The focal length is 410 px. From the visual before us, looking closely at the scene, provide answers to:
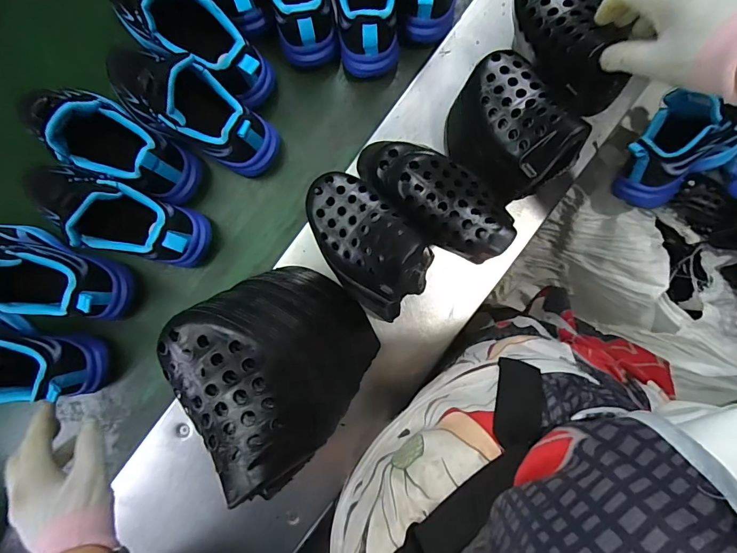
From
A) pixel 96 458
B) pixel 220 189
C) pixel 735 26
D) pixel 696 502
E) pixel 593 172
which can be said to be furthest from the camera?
pixel 593 172

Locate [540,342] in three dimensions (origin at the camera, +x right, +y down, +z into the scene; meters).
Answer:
(0.171, 0.066, 0.411)

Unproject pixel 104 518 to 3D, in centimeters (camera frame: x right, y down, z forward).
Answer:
(-21.5, 19.6, 33.6)

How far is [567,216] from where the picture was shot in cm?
71.9

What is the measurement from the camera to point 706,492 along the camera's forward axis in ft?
0.472

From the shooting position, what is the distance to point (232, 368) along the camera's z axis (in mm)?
308

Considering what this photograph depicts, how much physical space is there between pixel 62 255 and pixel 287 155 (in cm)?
29.2

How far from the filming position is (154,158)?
17.67 inches

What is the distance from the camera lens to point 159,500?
524mm

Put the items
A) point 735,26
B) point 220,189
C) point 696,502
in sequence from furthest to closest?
point 220,189 → point 735,26 → point 696,502

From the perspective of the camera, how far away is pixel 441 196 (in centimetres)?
36.0

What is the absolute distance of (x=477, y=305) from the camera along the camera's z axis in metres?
0.525

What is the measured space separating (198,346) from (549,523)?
250 millimetres

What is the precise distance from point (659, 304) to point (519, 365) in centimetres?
48.2

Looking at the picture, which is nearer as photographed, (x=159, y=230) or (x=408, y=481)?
(x=408, y=481)

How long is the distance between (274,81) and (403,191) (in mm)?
301

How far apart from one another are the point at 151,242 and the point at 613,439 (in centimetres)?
44.0

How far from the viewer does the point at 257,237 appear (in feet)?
1.778

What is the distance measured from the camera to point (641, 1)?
0.319 m

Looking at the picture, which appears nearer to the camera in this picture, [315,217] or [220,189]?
[315,217]

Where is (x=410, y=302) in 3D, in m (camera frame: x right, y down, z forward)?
(0.054, 0.033, 0.523)

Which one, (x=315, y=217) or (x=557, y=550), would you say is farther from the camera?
(x=315, y=217)

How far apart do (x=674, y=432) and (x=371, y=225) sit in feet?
0.787
